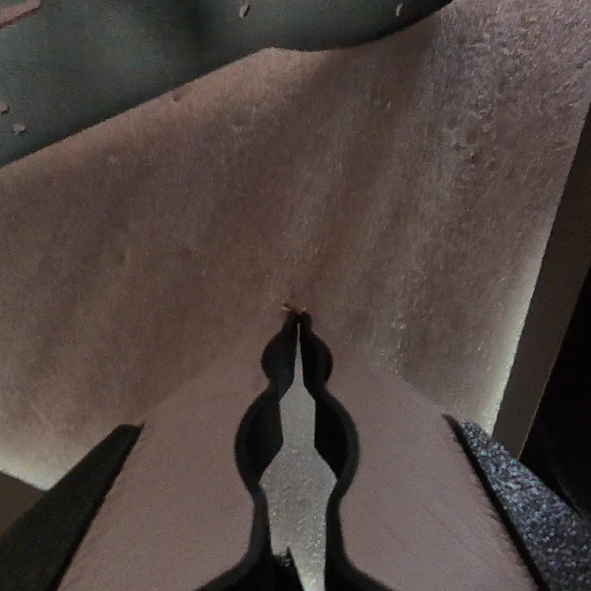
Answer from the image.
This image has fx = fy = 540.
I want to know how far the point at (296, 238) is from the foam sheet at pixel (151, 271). 4.8 cm
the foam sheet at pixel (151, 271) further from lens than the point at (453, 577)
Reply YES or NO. YES
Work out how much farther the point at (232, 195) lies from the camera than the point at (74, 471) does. 10.2 cm
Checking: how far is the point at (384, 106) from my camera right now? 19.4 cm
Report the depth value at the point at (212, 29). 18.1 cm
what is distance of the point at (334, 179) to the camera 18.5 cm
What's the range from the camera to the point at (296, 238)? 17.8 cm
